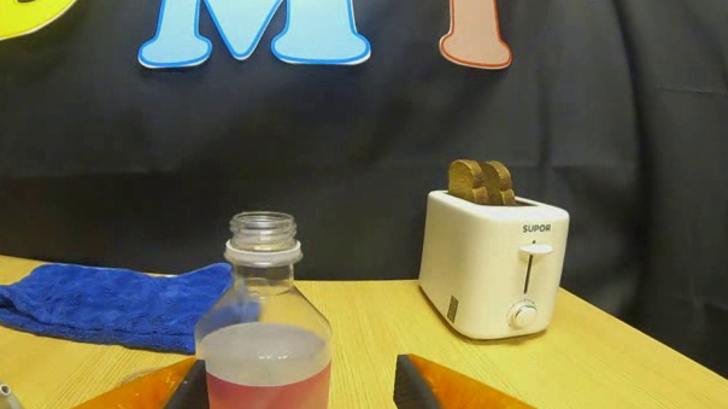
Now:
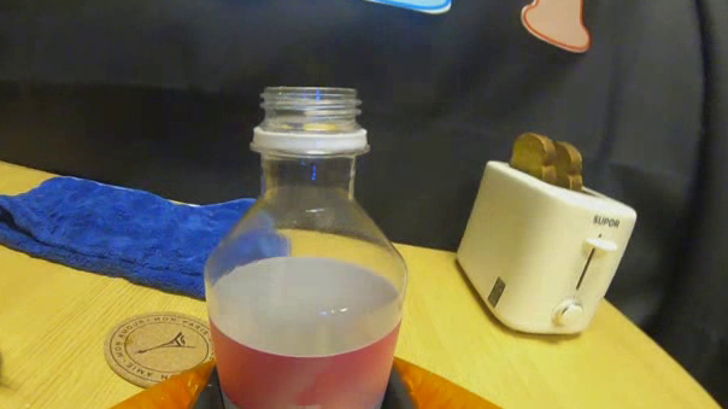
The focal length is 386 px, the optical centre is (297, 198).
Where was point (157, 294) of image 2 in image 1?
[149, 355]
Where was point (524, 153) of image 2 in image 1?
[458, 179]
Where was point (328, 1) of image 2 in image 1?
[259, 70]
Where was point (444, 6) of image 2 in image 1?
[364, 55]
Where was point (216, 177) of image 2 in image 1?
[187, 248]
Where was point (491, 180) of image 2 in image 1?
[433, 209]
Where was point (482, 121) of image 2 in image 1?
[421, 152]
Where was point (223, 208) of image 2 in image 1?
[197, 274]
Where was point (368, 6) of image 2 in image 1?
[295, 68]
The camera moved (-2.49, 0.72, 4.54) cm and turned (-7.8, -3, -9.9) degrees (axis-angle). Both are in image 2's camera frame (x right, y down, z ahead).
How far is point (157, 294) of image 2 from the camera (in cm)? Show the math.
Match in image 1: (149, 355)
Lens distortion: too large to triangulate
Depth ≈ 27.1 cm
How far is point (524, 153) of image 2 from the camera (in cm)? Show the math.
Match in image 1: (458, 179)
Lens distortion: too large to triangulate
Depth ≈ 33.8 cm
